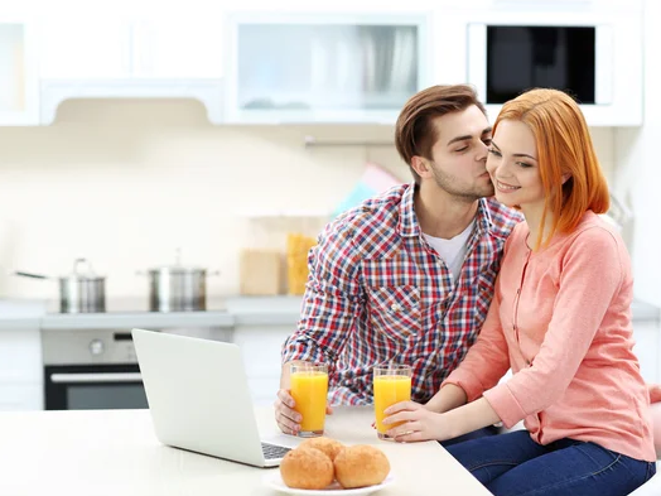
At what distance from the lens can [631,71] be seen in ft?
12.4

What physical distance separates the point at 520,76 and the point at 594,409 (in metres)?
1.98

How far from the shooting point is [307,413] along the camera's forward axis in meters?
1.93

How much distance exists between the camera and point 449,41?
12.2 ft

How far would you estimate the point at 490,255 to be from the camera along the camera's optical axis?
7.60 ft

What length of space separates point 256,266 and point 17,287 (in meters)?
0.90

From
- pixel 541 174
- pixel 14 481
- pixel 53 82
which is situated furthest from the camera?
pixel 53 82

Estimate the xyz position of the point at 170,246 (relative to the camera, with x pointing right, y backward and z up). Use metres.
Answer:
(-0.60, -4.09, 0.00)

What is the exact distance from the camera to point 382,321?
239cm

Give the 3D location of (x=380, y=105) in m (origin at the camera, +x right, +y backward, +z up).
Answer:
(0.17, -3.79, 0.50)

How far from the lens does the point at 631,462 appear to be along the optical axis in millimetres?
1973

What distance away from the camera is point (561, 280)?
200cm

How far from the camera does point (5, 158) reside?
4.03 metres

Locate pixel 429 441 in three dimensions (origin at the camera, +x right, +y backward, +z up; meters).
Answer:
(0.17, -1.87, -0.33)

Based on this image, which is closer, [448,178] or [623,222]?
[448,178]

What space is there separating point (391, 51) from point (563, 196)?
6.04ft

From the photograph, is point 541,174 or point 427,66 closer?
point 541,174

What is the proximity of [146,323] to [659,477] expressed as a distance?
2041 millimetres

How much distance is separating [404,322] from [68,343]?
1536 millimetres

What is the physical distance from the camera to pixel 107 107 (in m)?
4.04

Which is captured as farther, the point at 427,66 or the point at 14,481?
the point at 427,66

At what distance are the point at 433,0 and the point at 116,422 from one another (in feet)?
7.60

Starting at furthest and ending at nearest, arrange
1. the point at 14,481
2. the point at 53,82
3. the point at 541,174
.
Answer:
the point at 53,82 → the point at 541,174 → the point at 14,481
